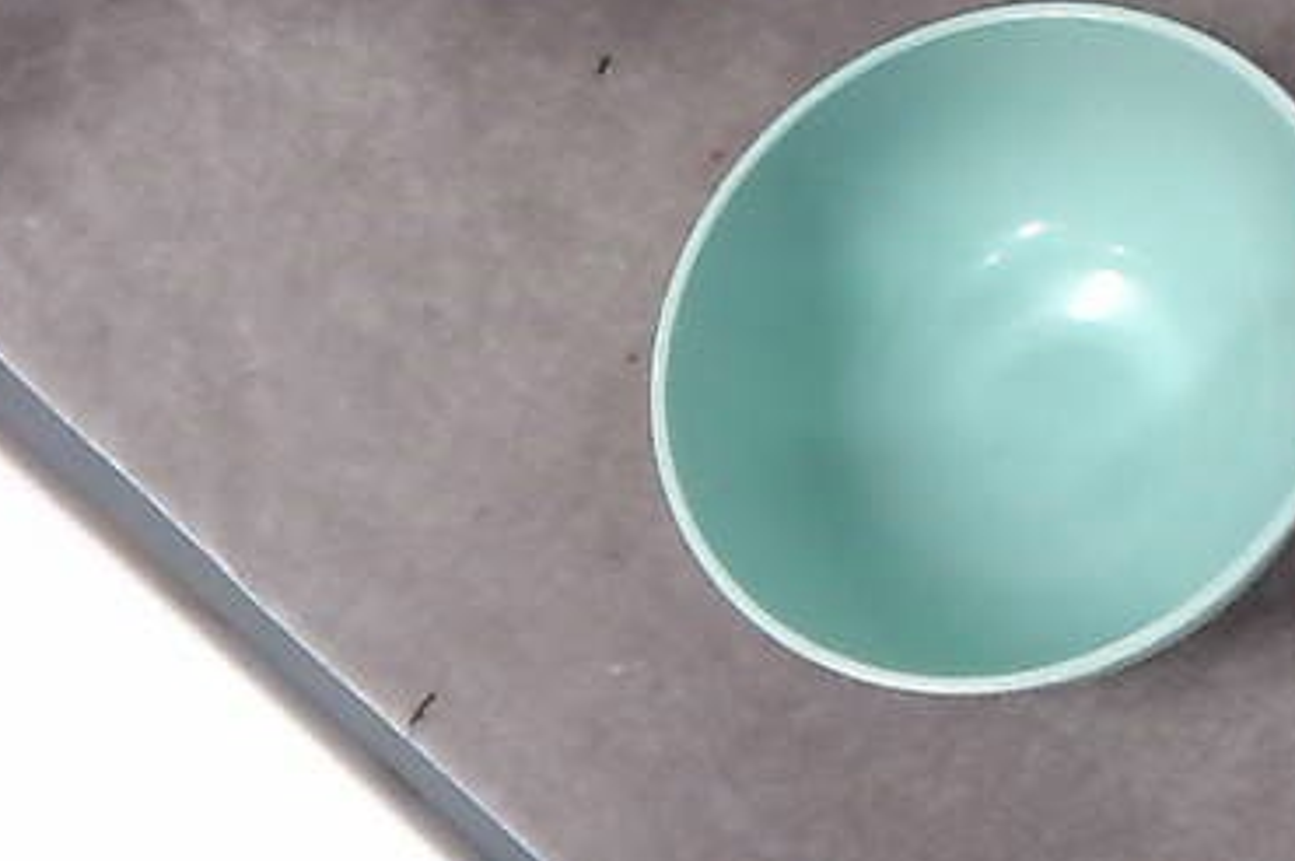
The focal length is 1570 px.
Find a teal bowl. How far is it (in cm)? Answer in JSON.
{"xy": [1016, 316], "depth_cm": 31.0}
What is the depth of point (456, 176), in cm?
38.4
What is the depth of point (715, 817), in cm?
31.4
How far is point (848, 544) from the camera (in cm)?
29.9
